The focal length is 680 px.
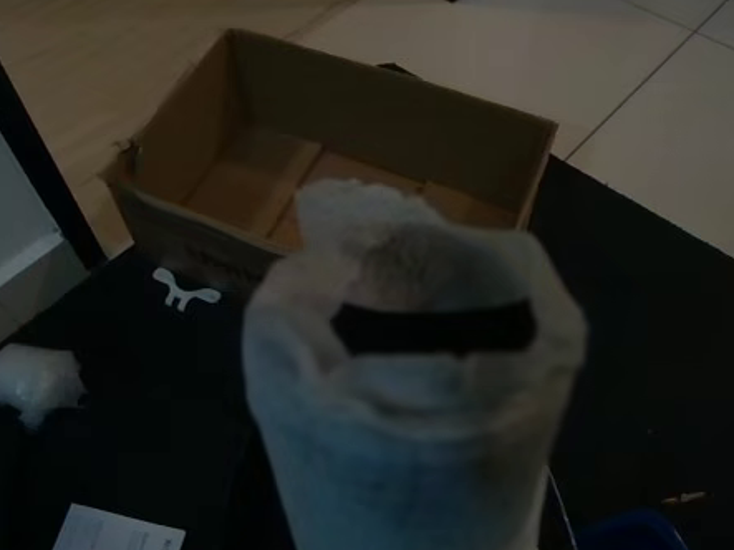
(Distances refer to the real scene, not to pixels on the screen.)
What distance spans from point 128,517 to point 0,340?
0.928 feet

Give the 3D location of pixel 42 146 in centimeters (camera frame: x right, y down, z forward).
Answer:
(-33.9, -13.4, 68.1)

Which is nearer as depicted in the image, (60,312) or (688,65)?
(60,312)

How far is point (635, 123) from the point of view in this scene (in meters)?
1.113

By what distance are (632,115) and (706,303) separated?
41.3 centimetres

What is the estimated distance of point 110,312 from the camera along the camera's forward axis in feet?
2.672

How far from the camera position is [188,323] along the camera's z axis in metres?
0.806

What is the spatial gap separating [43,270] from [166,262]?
14.3 centimetres

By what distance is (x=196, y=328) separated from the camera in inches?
31.58

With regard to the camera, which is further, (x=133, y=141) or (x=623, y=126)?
(x=623, y=126)

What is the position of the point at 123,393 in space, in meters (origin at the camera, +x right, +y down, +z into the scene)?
(-0.277, 0.134, 0.752)

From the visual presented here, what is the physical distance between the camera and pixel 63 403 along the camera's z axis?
0.708 meters

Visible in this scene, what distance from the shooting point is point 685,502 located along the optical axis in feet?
2.312

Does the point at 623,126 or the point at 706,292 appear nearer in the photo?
the point at 706,292

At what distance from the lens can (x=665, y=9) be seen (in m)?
1.311

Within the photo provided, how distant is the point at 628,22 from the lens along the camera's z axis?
1.286m

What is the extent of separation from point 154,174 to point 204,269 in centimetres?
13.2

